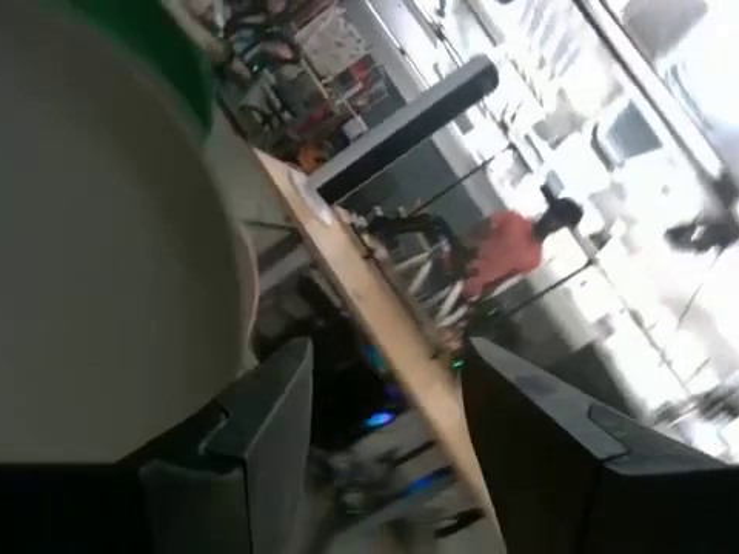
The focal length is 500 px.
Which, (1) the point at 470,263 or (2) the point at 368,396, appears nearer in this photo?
(2) the point at 368,396

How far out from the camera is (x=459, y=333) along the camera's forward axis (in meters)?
3.032

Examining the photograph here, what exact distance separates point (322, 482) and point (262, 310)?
0.882 metres

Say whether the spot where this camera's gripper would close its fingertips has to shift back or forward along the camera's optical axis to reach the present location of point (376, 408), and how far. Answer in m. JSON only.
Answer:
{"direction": "forward", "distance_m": 2.375}

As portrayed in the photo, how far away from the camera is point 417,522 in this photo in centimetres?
283.7

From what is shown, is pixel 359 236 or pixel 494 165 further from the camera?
pixel 494 165

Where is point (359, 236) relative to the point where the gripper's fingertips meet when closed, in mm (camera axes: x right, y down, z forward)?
(-59, -222, 2393)

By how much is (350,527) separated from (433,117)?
1732 mm

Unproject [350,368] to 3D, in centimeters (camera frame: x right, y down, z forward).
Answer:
(-9.4, 44.2, 243.4)

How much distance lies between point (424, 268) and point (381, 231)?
52.6 centimetres

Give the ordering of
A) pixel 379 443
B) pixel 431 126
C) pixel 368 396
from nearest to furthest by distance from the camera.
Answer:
pixel 431 126, pixel 368 396, pixel 379 443

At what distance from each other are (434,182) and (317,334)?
4.446 ft

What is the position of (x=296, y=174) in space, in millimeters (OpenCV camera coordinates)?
(-305, -426, 2079)

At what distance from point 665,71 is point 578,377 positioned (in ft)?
5.035

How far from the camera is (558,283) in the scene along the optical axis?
310.6 centimetres

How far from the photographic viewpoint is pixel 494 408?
0.088m

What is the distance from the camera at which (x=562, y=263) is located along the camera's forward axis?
311.8 cm

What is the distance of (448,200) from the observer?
10.208 feet

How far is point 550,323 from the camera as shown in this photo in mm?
3096

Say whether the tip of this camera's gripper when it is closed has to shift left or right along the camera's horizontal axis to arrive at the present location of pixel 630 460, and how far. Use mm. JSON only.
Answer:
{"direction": "right", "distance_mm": 23}

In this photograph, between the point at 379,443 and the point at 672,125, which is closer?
the point at 672,125

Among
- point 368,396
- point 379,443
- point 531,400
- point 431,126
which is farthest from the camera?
point 379,443

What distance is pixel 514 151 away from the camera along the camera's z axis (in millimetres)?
3198

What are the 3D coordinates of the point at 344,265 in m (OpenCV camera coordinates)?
(-0.099, -0.046, 1.947)

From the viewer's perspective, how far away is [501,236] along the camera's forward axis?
3.087 m

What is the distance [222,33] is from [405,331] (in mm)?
2223

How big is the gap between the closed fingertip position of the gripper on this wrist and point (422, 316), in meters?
2.492
